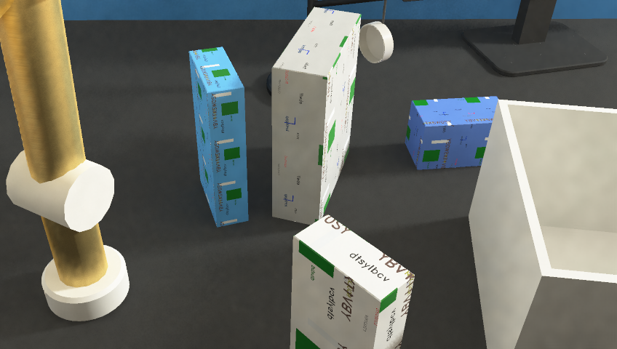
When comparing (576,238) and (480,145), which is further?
(480,145)

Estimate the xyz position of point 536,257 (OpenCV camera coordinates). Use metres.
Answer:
(0.181, 0.065, 0.507)

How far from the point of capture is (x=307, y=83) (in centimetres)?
65.6

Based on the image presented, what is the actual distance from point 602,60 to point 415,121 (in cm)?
46.9

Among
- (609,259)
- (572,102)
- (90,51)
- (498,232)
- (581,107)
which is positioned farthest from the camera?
(90,51)

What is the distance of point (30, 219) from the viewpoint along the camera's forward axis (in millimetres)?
766

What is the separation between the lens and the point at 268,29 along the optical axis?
3.917 ft

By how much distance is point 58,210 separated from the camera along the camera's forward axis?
0.555m

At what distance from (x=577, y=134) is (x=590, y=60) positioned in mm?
489

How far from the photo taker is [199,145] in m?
0.778

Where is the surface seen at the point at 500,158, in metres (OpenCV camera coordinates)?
(0.197, -0.016, 0.655)

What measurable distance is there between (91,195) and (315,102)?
24.2 centimetres

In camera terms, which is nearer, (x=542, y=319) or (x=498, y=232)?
(x=542, y=319)

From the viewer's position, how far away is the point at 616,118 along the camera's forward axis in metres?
0.682

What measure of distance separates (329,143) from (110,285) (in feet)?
0.930

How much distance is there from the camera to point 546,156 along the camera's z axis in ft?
2.367

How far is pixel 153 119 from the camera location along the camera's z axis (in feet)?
3.094
